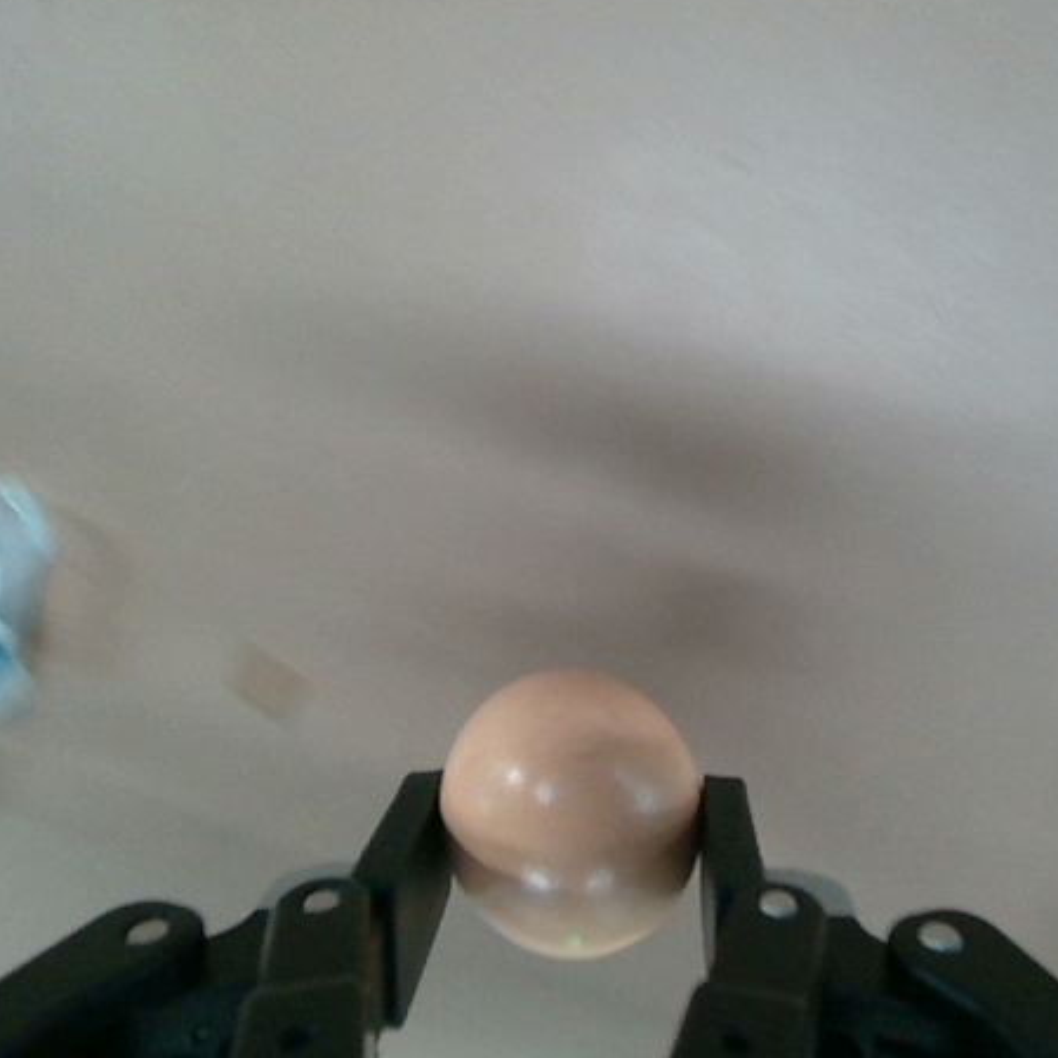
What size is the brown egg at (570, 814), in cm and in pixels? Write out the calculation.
True size ≈ 4.5 cm
Endpoints: (570, 670), (570, 957)
Size in pixels = 957 - 670 = 287 px
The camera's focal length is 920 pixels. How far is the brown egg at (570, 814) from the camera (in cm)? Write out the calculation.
Depth = focal length × true size / size in pixels = 920 × 4.5 / 287 = 14.4 cm
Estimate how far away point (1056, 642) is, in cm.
31.6
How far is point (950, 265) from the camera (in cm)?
29.7
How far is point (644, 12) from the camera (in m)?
0.293
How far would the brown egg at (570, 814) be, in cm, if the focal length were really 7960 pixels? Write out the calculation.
Depth = focal length × true size / size in pixels = 7960 × 4.5 / 287 = 124.8 cm
